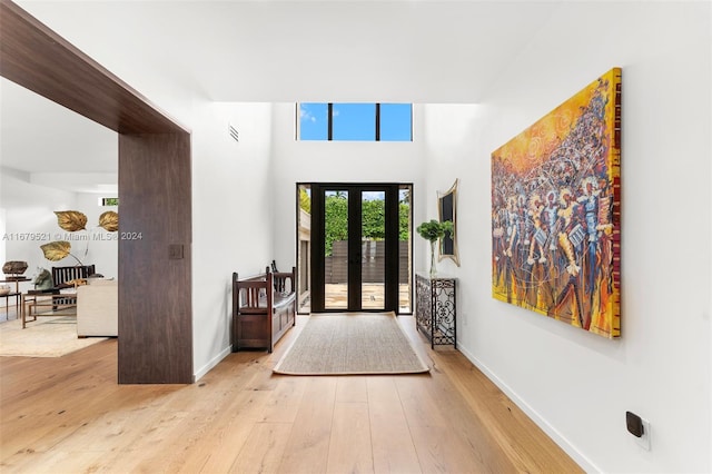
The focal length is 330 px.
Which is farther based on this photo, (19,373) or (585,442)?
(19,373)

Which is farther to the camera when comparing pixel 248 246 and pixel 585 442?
pixel 248 246

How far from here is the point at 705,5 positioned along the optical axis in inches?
44.0

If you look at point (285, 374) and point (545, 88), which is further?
point (285, 374)

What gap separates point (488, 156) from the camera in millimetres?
2904

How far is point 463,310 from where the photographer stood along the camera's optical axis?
3.55 metres

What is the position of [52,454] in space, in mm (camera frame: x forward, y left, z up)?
(1828, 1656, -1188)

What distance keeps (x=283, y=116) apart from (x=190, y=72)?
3145mm

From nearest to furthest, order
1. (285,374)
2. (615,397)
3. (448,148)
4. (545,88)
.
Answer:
(615,397) → (545,88) → (285,374) → (448,148)

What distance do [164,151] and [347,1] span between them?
1.90 meters

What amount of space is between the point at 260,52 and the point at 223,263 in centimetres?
204

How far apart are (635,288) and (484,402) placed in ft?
4.71

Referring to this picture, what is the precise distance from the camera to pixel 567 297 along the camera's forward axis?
1.74m

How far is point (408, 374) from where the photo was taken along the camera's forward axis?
2930mm

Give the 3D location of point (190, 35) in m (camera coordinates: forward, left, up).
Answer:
(2.20, 1.09, 1.33)

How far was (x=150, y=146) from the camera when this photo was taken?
109 inches

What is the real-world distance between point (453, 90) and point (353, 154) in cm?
293

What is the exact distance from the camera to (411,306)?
573 centimetres

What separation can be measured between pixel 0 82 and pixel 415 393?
4.59 metres

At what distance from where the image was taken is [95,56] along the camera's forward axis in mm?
1883

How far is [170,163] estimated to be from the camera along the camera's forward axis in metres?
2.78

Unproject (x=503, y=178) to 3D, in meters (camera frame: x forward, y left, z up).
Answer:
(2.52, -1.11, 0.44)

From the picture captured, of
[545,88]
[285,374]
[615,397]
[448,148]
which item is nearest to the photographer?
[615,397]
